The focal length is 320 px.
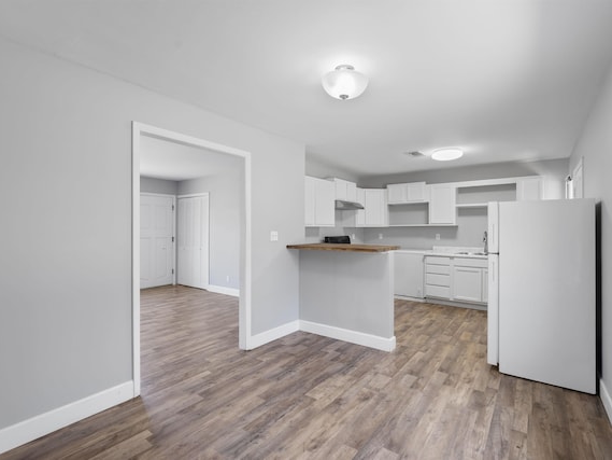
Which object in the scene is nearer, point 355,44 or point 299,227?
point 355,44

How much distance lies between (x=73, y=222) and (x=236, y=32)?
5.36 ft

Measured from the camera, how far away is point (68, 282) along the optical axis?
2.24 metres

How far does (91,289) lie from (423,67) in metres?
2.81

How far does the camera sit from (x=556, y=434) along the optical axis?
195 cm

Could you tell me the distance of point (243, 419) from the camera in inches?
87.5

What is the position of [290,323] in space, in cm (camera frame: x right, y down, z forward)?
(-18, 116, 403)

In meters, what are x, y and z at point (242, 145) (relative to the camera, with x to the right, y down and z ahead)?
(-0.66, -0.89, 3.47)

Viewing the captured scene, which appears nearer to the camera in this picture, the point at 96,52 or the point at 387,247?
the point at 96,52

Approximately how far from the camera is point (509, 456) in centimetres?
179

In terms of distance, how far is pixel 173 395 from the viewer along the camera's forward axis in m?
2.56

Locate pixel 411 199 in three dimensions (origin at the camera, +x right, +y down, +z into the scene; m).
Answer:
(2.03, -0.58, 6.13)

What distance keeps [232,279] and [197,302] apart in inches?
33.8

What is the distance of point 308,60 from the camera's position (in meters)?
2.22

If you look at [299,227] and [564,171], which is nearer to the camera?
[299,227]

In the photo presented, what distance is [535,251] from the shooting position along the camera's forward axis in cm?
265

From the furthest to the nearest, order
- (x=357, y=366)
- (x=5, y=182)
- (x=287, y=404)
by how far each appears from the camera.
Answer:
(x=357, y=366) → (x=287, y=404) → (x=5, y=182)

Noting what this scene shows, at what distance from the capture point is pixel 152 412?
2340 millimetres

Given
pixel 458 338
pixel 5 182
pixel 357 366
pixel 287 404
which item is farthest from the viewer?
pixel 458 338

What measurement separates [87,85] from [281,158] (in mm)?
2025

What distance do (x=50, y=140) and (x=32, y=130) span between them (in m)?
0.09

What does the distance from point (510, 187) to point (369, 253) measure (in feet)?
11.8

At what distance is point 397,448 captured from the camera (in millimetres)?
1878
